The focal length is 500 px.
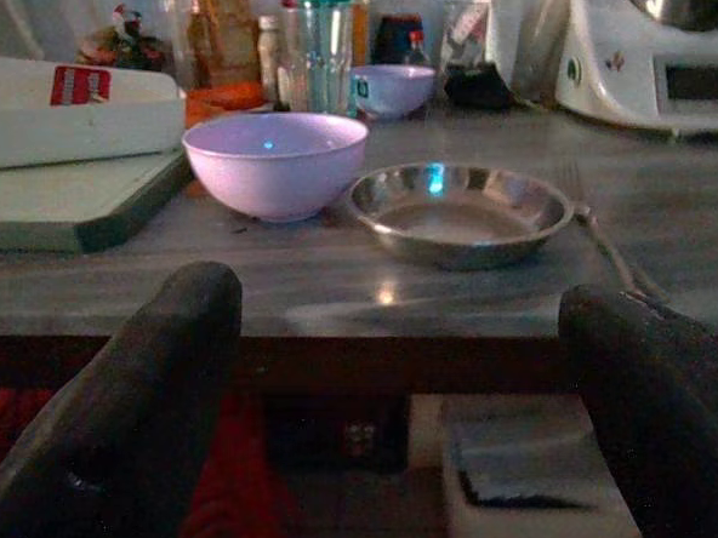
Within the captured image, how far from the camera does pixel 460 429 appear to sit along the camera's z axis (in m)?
0.799

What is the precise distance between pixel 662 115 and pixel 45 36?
38.07 inches

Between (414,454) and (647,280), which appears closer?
(647,280)

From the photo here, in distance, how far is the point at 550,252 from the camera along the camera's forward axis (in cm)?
33.6

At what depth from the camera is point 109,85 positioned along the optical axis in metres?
0.487

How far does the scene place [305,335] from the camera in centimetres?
27.4

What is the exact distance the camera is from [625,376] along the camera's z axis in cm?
7.7

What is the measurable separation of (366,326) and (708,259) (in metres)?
0.241

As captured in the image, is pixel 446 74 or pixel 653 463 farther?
pixel 446 74

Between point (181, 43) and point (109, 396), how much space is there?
2.708 feet

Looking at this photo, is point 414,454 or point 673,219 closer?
point 673,219

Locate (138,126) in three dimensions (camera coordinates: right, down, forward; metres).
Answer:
(-0.201, -0.130, 0.451)

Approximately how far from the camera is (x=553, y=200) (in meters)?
0.361

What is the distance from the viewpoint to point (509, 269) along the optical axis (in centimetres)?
31.7

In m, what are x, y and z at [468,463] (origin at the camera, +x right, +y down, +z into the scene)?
(0.168, 0.298, 0.753)

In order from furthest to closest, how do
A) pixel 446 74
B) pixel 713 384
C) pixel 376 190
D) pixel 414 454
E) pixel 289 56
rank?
1. pixel 414 454
2. pixel 446 74
3. pixel 289 56
4. pixel 376 190
5. pixel 713 384

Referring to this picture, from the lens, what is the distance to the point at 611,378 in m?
0.081

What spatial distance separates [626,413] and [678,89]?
0.677 meters

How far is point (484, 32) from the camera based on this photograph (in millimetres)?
762

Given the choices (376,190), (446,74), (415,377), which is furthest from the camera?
(446,74)

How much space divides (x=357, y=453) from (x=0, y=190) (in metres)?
0.824

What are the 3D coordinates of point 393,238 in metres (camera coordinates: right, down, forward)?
(0.022, -0.020, 0.314)

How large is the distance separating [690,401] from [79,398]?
7.9cm
